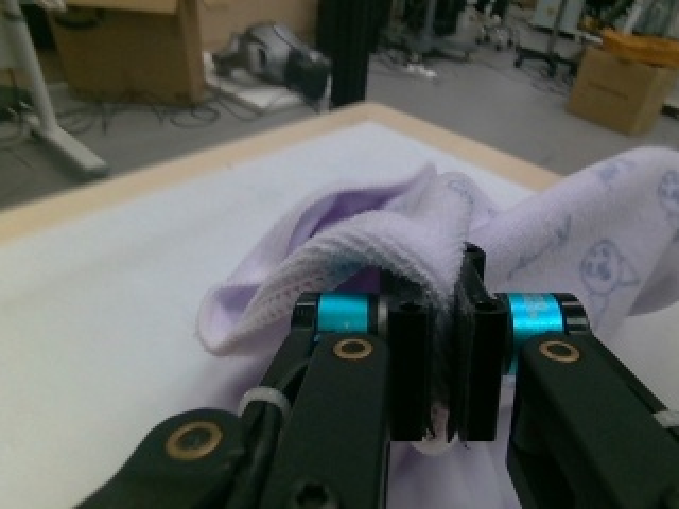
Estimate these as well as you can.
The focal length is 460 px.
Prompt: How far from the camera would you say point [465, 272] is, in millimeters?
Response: 92 millimeters

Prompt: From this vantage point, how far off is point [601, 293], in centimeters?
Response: 16.0 centimeters

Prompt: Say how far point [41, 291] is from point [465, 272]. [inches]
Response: 11.0 inches

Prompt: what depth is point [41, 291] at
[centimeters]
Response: 28.6 centimeters

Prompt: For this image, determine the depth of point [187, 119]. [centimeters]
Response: 200.6 centimeters

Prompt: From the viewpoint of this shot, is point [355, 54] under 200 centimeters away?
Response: yes

